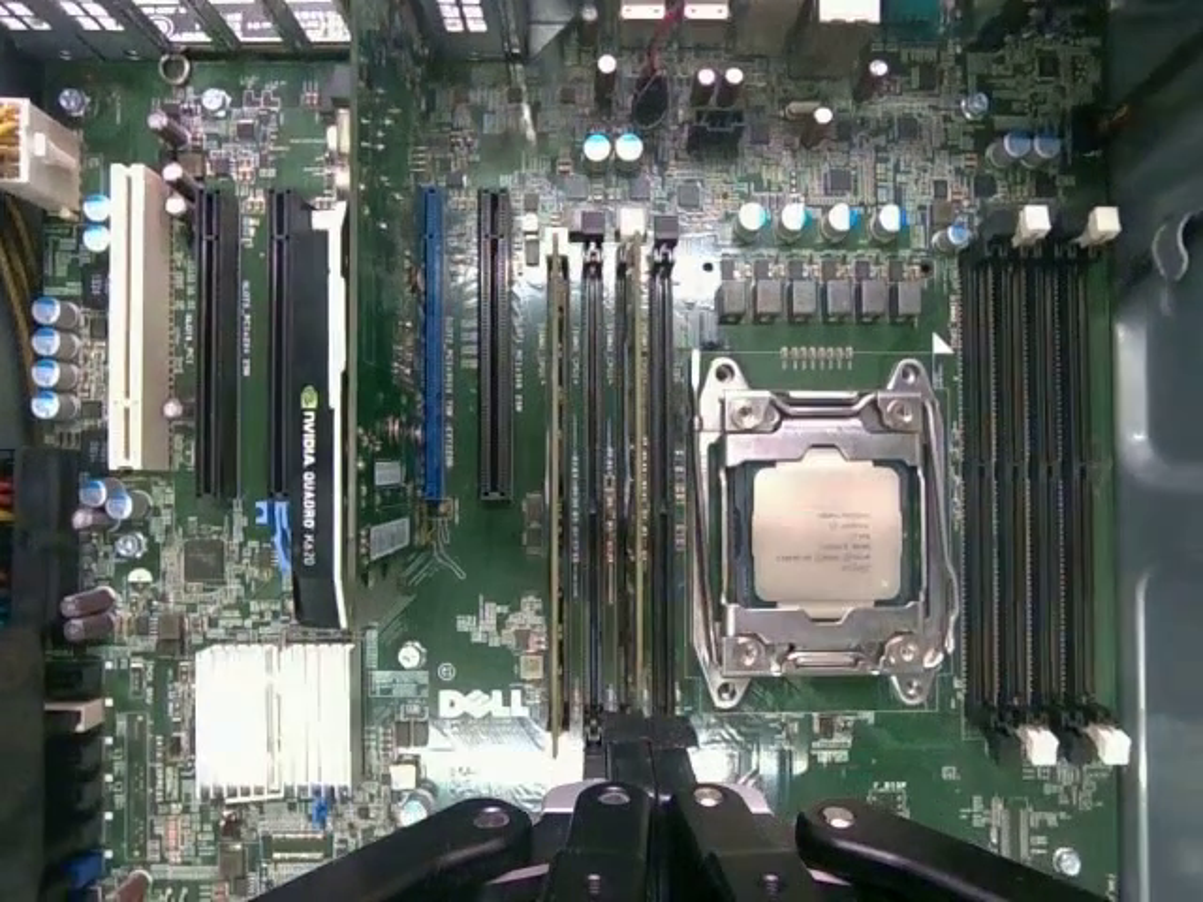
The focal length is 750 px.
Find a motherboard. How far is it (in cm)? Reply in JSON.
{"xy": [649, 367], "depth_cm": 22.1}
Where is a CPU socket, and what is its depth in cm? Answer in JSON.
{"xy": [824, 577], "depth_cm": 21.4}
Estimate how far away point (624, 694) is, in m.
0.217
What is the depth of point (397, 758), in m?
0.218
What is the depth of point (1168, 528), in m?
0.207
